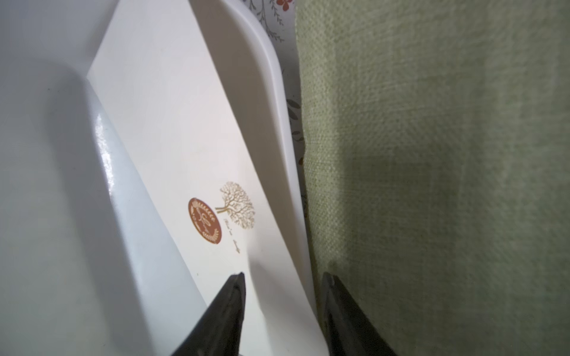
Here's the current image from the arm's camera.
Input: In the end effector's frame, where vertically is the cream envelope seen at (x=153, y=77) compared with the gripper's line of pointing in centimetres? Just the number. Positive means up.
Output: +8.4
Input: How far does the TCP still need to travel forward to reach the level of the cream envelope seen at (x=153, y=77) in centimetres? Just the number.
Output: 4.9
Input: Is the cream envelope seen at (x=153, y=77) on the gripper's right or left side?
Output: left
